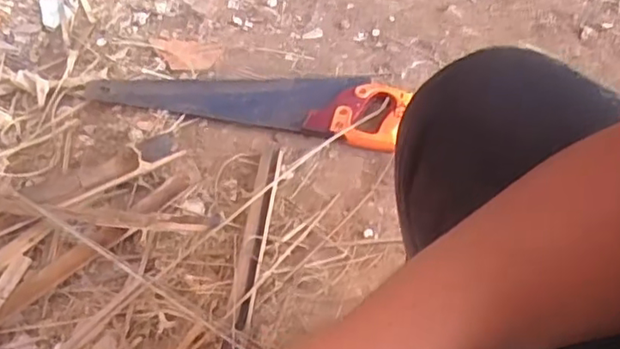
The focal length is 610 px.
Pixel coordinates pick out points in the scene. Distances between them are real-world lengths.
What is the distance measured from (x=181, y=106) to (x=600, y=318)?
793mm

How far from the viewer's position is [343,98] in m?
0.997

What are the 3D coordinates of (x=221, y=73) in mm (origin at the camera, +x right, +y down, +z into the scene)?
(-151, -173, 1053)

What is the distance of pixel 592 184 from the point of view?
310 mm

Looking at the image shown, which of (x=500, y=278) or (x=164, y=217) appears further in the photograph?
(x=164, y=217)

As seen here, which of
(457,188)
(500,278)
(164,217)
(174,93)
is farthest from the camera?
(174,93)

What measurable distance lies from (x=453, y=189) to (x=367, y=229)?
444 millimetres

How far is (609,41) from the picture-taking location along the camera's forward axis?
1.153 m

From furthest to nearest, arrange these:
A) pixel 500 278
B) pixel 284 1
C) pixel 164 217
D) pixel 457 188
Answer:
pixel 284 1 → pixel 164 217 → pixel 457 188 → pixel 500 278

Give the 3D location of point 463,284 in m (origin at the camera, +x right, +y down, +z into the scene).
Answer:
(0.070, 0.051, 0.281)

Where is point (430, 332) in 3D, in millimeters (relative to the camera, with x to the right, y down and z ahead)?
(53, 69, 269)

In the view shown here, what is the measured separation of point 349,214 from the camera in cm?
88.6

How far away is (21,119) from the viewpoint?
103.1cm

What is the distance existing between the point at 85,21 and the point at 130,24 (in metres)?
0.088

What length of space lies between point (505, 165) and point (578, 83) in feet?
0.264

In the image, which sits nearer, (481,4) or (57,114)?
(57,114)

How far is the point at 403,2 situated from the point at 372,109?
29.1 centimetres

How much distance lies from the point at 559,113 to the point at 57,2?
3.482ft

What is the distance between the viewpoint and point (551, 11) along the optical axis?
1.204m

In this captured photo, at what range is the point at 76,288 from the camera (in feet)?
2.628

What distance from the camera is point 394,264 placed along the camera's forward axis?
2.780ft

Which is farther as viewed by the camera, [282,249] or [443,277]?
[282,249]

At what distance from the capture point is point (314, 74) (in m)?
1.066
